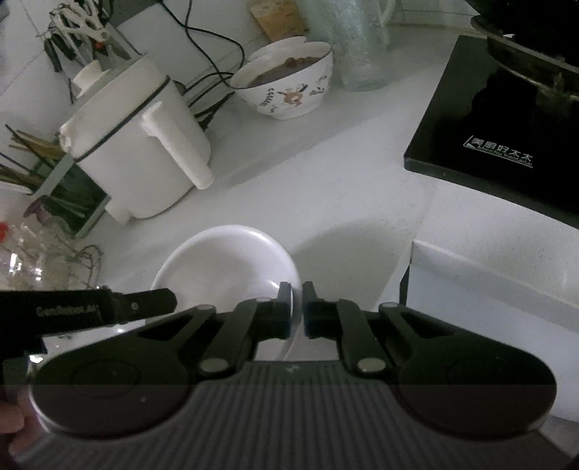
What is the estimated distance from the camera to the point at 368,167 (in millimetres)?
249

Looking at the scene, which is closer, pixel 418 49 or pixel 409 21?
pixel 418 49

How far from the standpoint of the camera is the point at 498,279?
5.79 inches

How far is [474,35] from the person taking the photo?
0.378 meters

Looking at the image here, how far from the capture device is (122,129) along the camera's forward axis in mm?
229

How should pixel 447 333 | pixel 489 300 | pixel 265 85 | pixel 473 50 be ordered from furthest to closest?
pixel 473 50 → pixel 265 85 → pixel 489 300 → pixel 447 333

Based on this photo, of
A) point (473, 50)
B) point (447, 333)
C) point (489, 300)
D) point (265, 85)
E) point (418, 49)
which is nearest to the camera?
point (447, 333)

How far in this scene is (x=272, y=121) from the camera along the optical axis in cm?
36.6

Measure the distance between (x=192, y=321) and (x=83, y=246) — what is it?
458 mm

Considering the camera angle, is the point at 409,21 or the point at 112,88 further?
the point at 409,21

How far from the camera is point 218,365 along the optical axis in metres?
0.054

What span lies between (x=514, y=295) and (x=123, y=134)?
1.274 ft

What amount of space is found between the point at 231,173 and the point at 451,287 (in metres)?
0.272

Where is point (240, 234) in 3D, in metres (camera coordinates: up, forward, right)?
(-0.009, 0.156, -0.031)

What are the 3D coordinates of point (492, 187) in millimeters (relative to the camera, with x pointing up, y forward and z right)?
(27, 178, 169)

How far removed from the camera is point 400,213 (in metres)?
0.205

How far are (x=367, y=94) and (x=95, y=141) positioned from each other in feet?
1.142

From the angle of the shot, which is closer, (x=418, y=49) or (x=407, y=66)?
(x=407, y=66)

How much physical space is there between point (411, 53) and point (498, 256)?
1.359ft

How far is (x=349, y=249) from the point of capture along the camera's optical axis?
0.203 m

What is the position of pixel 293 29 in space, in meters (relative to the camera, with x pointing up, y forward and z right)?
(0.581, 0.661, 0.003)

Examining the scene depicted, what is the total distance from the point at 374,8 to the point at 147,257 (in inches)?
17.21

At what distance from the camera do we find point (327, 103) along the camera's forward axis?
0.348 m
